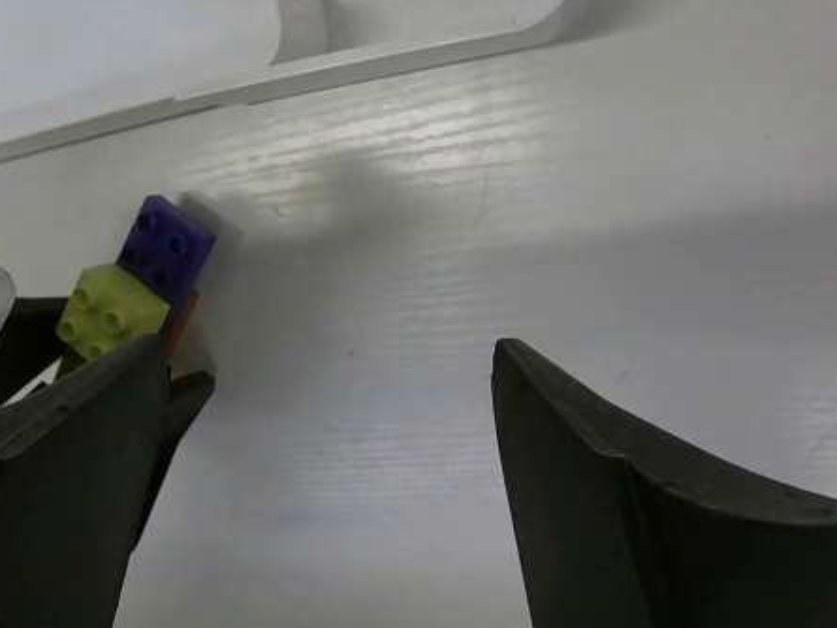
In this wrist camera shot, should the purple lego near (x=170, y=245) be moved to the right or to the left to line up with the gripper?
Right

Which horizontal direction, as seen in the wrist camera image, should the lime green lego near (x=110, y=311) be moved so it's aligned with the gripper?
Right

